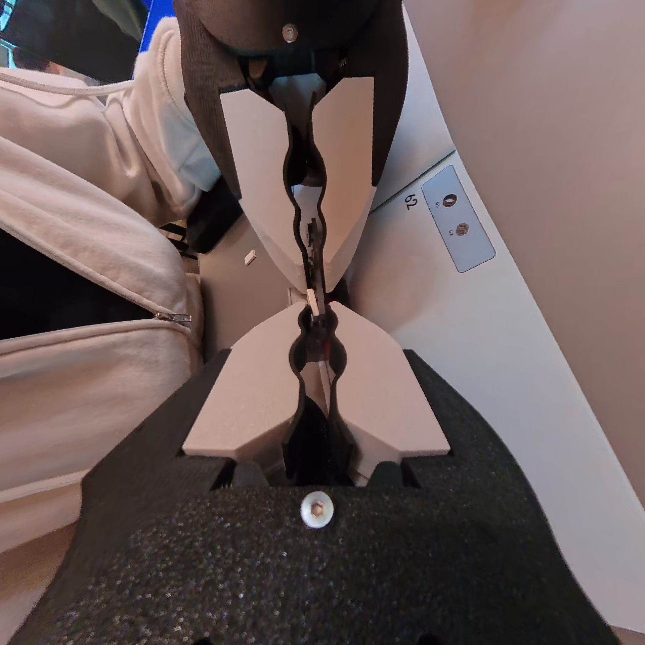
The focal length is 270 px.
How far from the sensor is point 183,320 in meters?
0.268

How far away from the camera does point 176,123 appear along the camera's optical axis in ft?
0.763

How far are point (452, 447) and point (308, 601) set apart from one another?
0.142ft

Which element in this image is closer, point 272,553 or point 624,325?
point 272,553

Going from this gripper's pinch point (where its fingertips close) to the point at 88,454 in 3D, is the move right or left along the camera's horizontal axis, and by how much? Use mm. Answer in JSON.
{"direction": "left", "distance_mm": 164}

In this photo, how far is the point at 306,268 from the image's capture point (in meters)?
0.137

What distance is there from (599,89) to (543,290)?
0.079 m

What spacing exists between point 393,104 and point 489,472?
5.32 inches

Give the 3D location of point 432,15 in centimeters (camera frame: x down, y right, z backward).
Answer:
(-18.1, 6.5, -16.0)

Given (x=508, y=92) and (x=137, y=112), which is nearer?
(x=508, y=92)

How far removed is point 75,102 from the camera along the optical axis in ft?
0.825

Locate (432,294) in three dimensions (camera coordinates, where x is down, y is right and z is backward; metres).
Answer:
(-0.015, 0.057, -0.141)

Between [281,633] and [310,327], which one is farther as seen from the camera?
[310,327]

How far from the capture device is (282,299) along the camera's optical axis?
0.767 ft

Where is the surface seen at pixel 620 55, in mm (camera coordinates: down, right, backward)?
(-99, 111, -101)

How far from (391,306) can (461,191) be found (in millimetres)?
67

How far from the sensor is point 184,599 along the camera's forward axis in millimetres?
40

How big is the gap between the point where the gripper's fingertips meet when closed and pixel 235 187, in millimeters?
68

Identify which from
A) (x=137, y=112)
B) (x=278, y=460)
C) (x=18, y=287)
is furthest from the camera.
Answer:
(x=137, y=112)

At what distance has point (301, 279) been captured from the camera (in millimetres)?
140

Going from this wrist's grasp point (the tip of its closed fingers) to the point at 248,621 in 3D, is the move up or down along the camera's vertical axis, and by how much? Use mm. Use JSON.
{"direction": "down", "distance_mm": 51}

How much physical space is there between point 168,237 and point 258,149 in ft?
1.166

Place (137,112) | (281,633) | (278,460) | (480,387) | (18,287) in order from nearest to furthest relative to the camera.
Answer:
(281,633)
(278,460)
(480,387)
(18,287)
(137,112)

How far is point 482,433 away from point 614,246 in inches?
3.48

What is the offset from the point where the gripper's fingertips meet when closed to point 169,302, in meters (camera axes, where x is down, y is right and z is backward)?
(-0.011, -0.149, -0.122)

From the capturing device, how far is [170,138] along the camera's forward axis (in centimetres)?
24.5

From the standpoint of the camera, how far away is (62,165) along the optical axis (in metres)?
0.255
